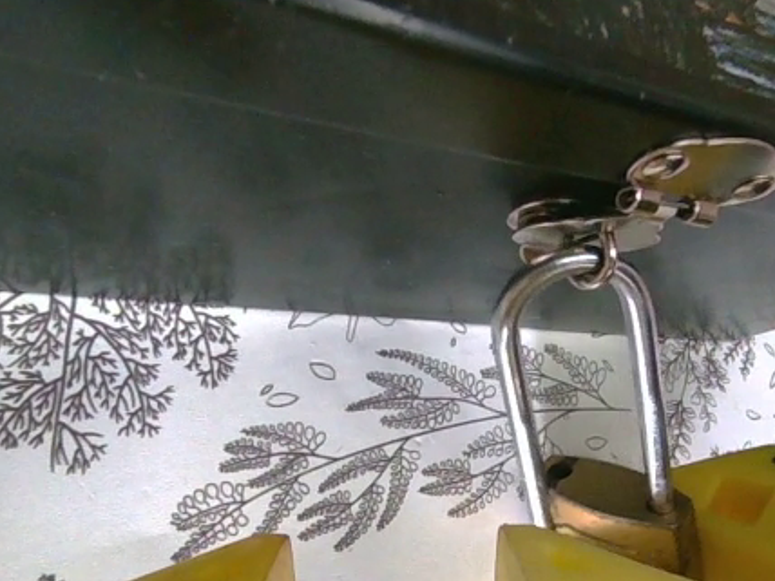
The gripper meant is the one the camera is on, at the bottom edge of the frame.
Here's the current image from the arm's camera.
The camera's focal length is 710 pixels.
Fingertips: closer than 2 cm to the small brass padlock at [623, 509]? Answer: No
